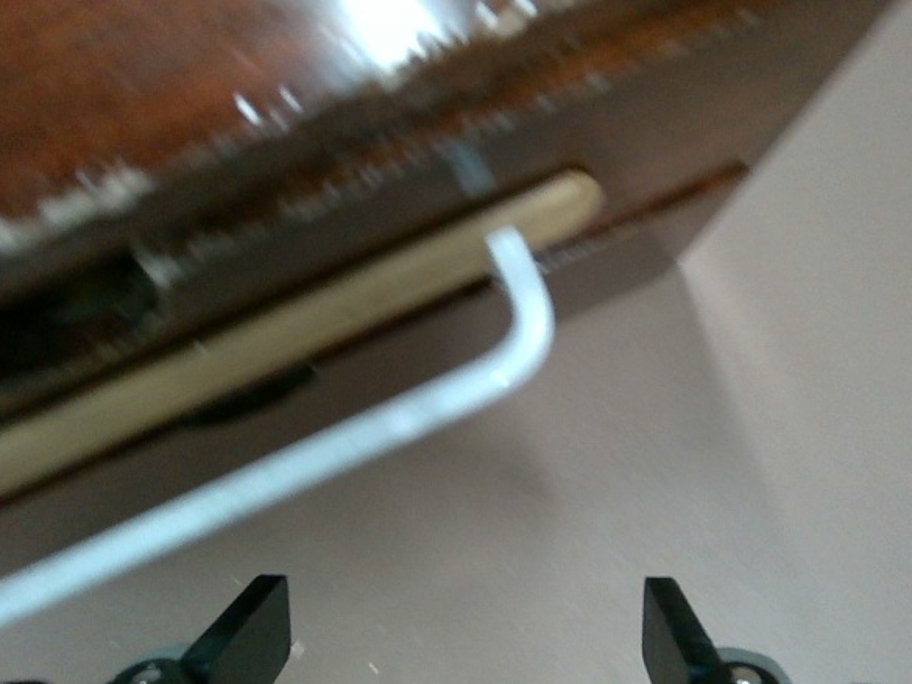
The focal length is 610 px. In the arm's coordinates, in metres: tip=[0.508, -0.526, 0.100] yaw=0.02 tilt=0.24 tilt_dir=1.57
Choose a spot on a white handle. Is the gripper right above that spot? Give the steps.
White handle: at (392, 412)
Spot straight below the gripper: (481, 554)
Gap right in the image ≈ -0.011 m
Gap up in the image ≈ 0.049 m
Image right, in the arm's axes = (cos(yaw), sin(yaw)) = (cos(0.02), sin(0.02)) = (1.000, 0.020)
Image up, in the arm's axes = (-sin(yaw), cos(yaw)) = (-0.020, 1.000)
Move = gap right × image right + gap up × image up = -0.011 × (1.000, 0.020) + 0.049 × (-0.020, 1.000) = (-0.012, 0.049) m
Target = tip + move = (0.508, -0.526) + (-0.012, 0.049) = (0.496, -0.477) m
Length of the move = √((-0.012)² + 0.049²) = 0.050 m
Lined up (within 0.02 m)? 0.050 ≥ 0.02, so no
